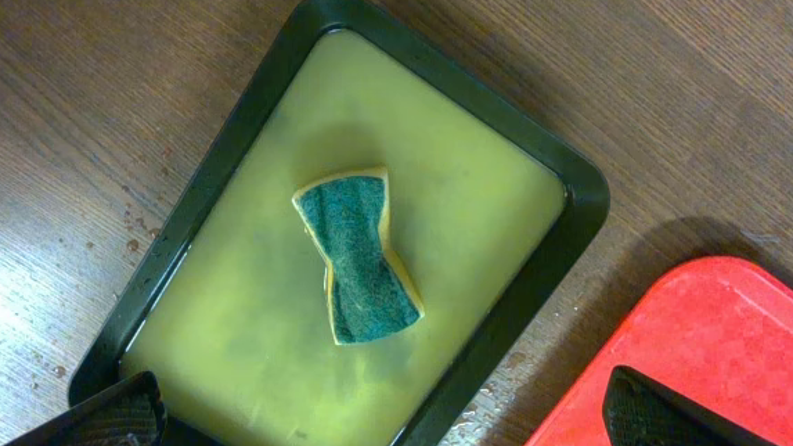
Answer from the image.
Is the sponge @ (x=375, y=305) less than 10 cm away from the gripper tips or not? Answer yes or no.
Answer:
no
How far laterally do the gripper fingers have to travel to be aligned with the red tray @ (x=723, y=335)? Reply in plain English.
Answer:
Around 21.3 cm to the right.
